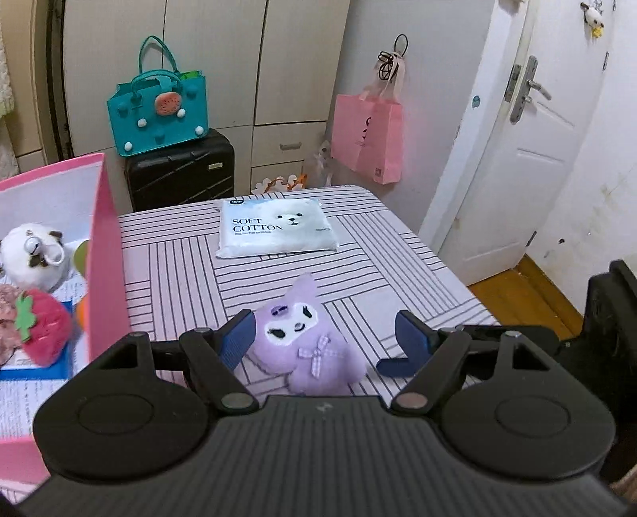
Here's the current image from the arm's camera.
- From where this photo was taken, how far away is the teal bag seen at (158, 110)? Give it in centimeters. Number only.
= 67.6
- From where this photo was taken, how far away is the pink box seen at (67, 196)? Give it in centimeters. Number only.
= 24.4
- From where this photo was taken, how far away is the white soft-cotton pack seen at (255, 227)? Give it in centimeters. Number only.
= 33.8
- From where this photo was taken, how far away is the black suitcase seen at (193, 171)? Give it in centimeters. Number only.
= 83.6
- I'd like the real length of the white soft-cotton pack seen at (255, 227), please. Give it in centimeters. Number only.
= 13.3
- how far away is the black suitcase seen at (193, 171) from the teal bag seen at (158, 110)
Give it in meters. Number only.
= 0.228
